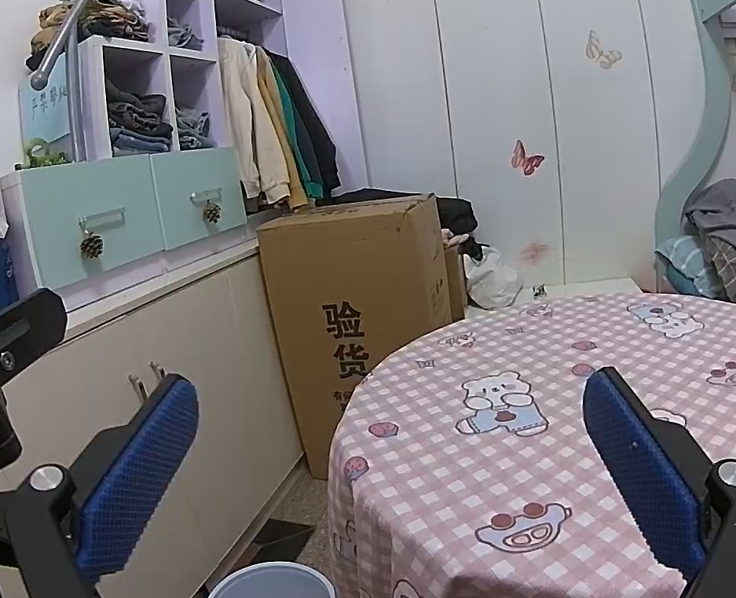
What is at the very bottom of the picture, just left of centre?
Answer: It is a round, light grey-blue container, probably a bin or bucket.
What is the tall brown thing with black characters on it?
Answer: A cardboard box.
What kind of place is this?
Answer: It looks like a room in a home, with cupboards and hanging clothes.
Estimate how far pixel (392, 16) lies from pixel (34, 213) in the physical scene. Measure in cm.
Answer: 148 centimetres
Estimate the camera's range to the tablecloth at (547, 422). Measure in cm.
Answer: 42 centimetres
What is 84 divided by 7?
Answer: 84 divided by 7 is 12.
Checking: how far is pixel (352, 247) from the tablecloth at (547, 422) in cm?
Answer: 85 centimetres
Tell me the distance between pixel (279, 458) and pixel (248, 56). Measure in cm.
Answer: 125 centimetres
